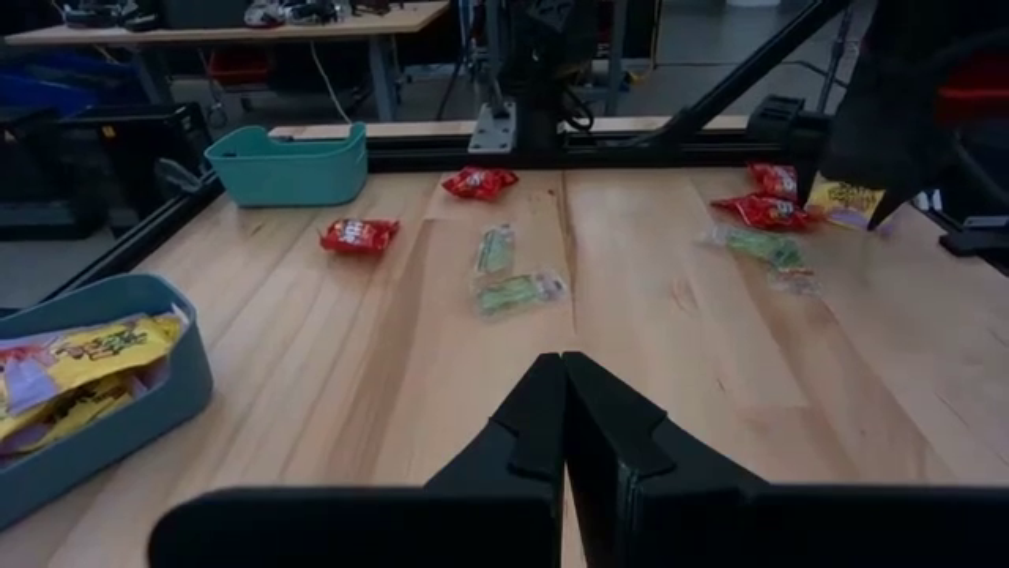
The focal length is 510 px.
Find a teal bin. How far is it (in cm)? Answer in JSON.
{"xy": [278, 174], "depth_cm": 51.6}
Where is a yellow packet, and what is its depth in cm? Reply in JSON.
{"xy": [103, 349], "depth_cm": 28.4}
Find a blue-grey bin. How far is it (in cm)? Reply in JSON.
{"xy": [40, 475], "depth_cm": 24.8}
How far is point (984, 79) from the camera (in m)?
0.326
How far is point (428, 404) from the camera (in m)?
0.308
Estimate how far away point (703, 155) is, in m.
0.573
